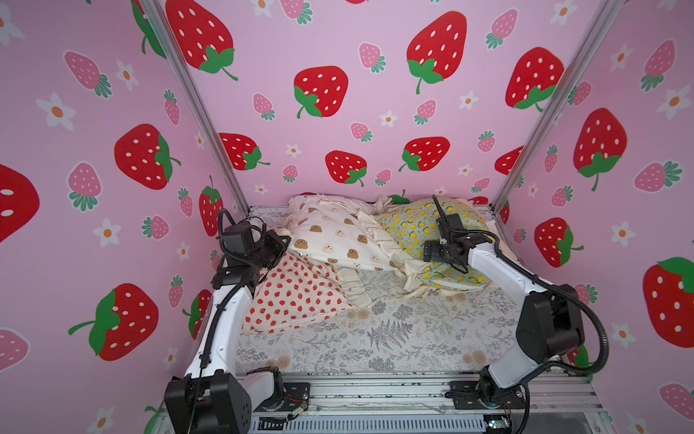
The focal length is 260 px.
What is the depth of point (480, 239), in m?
0.656
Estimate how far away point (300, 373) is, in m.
0.809
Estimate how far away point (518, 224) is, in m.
1.094
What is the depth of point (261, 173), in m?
1.138
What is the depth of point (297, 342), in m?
0.858
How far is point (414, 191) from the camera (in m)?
1.234
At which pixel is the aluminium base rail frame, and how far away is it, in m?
(425, 396), 0.769 m
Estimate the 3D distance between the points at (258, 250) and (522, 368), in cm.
65.3
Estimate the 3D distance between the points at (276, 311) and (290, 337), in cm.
9.6
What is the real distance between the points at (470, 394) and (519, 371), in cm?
25.3
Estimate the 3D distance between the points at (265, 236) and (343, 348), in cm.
43.6
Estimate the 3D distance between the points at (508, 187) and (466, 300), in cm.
55.3
